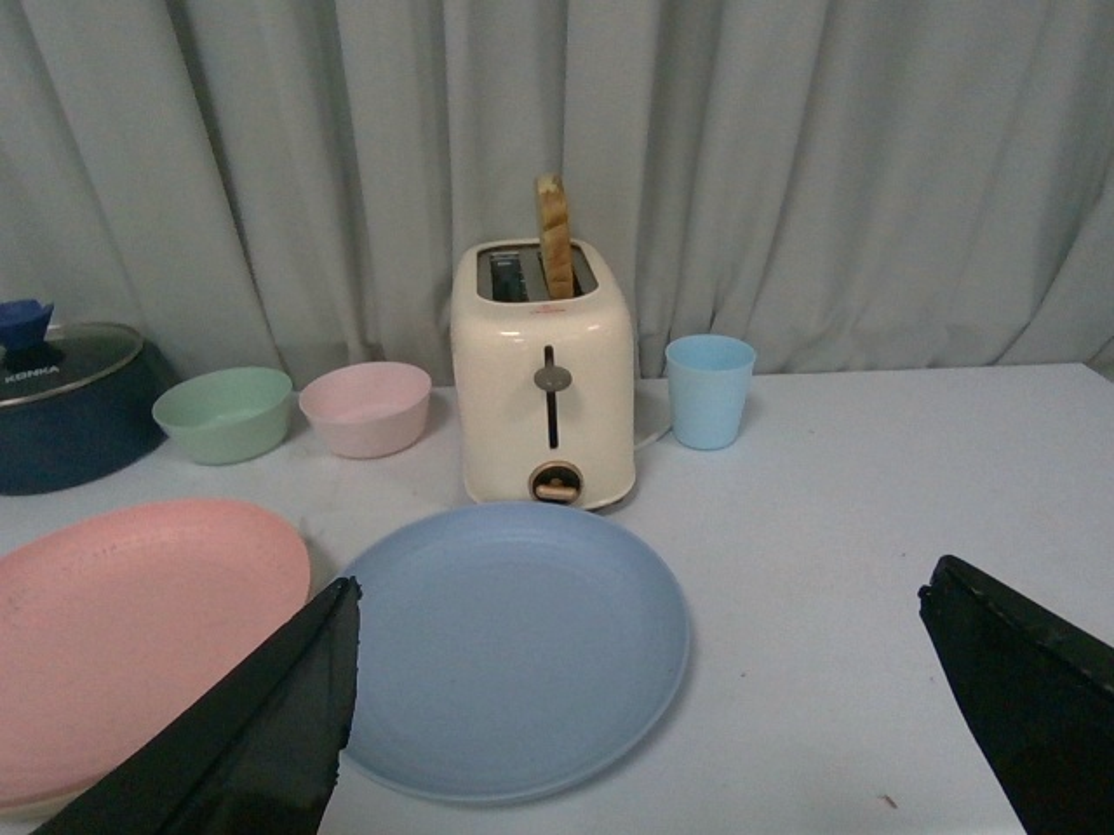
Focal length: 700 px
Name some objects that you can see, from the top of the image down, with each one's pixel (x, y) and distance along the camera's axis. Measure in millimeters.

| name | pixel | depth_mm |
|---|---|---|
| gray curtain | [300, 187] | 598 |
| bread slice | [550, 197] | 499 |
| blue cup | [709, 374] | 576 |
| cream toaster | [543, 381] | 450 |
| pink bowl | [380, 409] | 686 |
| dark blue pot | [75, 411] | 572 |
| green bowl | [237, 414] | 683 |
| pink plate | [112, 625] | 448 |
| blue plate | [509, 651] | 424 |

